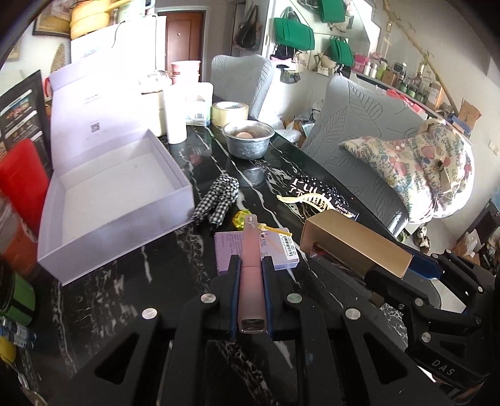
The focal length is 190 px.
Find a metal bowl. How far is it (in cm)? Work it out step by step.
Pixel: (245, 148)
Edge pixels: (226, 140), (269, 140)
Apparent span = 269 - 226 = 43 px
True span ~ 7.5 cm
Distance from the camera = focal length * true span / apparent span = 190 * 7.5 / 43 = 33.1 cm
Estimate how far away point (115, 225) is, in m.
0.167
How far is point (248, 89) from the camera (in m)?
0.580
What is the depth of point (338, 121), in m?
0.475
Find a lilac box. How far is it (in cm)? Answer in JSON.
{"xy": [118, 192], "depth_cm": 26.3}
